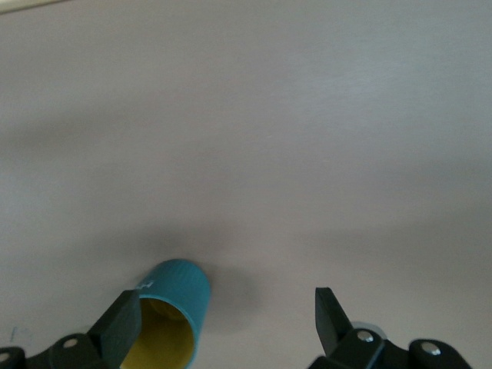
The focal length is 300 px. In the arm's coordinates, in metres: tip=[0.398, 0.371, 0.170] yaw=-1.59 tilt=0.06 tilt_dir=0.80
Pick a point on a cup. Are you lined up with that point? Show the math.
Cup: at (174, 290)
Where the gripper would land: (243, 227)
Offset right in the picture ~ -0.059 m
Offset up in the picture ~ -0.041 m
Picture right, in the arm's axes = (cos(yaw), sin(yaw)) = (cos(-1.59), sin(-1.59)) = (-0.019, -1.000)
Picture up, in the arm's axes = (-sin(yaw), cos(yaw)) = (1.000, -0.019)
Move = offset right * picture right + offset up * picture up = -0.059 * (-0.019, -1.000) + (-0.041) * (1.000, -0.019) = (-0.040, 0.060) m
New position = tip + move = (0.398, 0.371) + (-0.040, 0.060) = (0.358, 0.431) m
Length of the move = sqrt((-0.040)**2 + 0.060**2) = 0.072 m
Lined up (within 0.02 m)? 0.072 >= 0.02, so no
